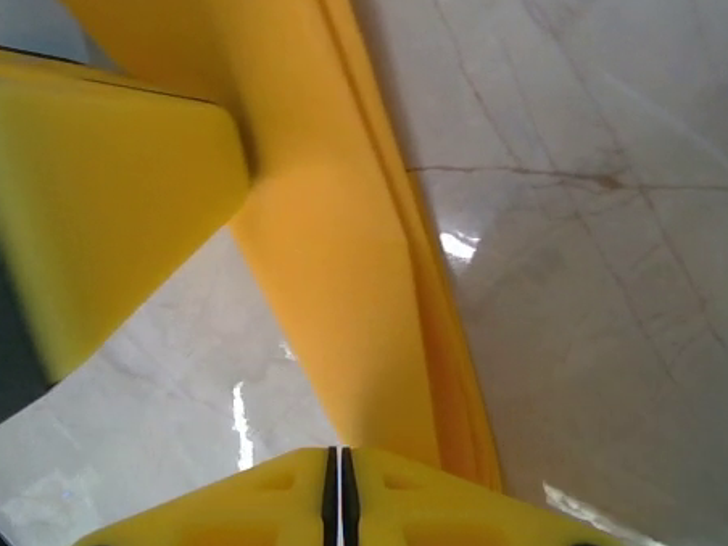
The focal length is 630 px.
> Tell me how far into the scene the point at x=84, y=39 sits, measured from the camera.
0.111 m
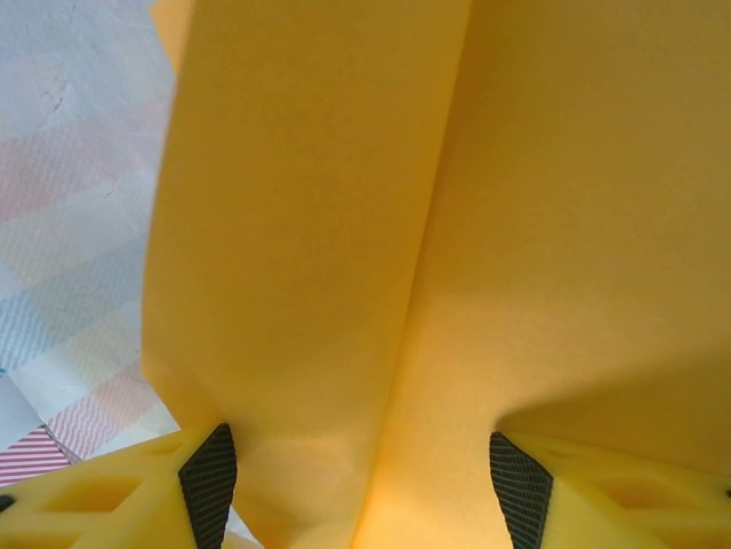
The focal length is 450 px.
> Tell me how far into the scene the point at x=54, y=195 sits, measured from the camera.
0.163 m
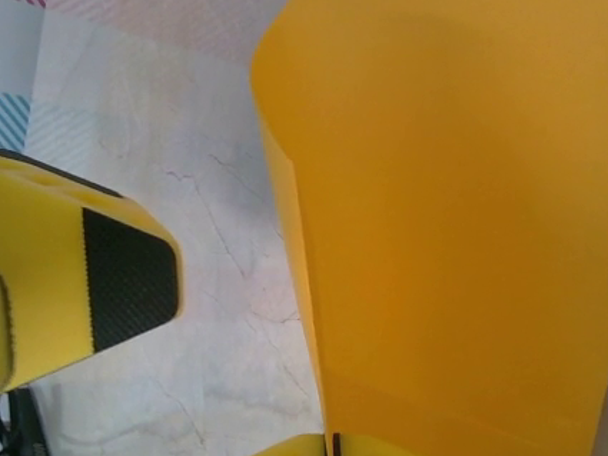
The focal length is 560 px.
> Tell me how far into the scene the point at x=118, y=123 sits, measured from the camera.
0.316 m
